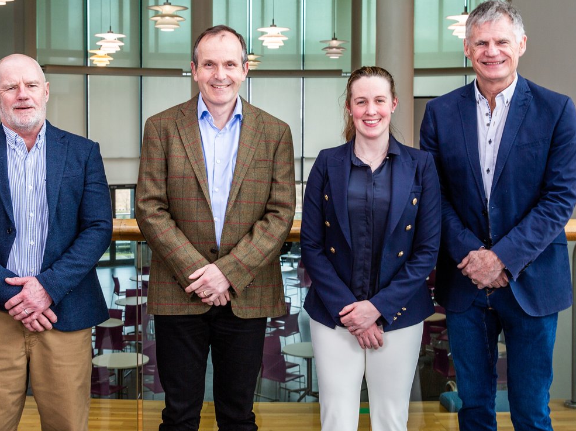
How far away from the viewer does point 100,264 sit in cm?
318

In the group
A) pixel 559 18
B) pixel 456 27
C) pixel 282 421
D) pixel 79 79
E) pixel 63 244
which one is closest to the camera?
pixel 63 244

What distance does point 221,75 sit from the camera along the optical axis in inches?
108

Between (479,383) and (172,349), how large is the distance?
1.19 m

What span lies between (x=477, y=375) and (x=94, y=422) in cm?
173

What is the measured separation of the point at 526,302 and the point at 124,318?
176cm

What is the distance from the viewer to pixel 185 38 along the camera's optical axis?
19815 mm

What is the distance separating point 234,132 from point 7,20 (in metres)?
16.9

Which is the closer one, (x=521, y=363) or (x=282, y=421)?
(x=521, y=363)

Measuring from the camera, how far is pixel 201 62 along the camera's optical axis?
2761mm

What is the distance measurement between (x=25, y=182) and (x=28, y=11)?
16.8m

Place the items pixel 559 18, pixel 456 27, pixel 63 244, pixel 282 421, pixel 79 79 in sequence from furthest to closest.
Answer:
pixel 79 79, pixel 456 27, pixel 559 18, pixel 282 421, pixel 63 244

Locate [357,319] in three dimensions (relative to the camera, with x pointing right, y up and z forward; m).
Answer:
(0.25, -0.37, 2.64)

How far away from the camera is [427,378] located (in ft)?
11.7

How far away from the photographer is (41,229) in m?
2.72

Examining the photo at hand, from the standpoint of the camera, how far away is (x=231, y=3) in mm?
20060

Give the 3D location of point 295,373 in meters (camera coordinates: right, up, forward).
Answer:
(0.04, -0.80, 3.69)

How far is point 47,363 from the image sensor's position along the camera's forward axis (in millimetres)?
2711

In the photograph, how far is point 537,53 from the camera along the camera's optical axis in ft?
21.4

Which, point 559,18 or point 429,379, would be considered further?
point 559,18

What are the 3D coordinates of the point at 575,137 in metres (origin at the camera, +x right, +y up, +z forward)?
(1.08, 0.29, 2.75)

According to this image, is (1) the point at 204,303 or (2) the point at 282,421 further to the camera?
(2) the point at 282,421

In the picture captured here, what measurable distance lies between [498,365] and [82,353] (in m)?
1.68
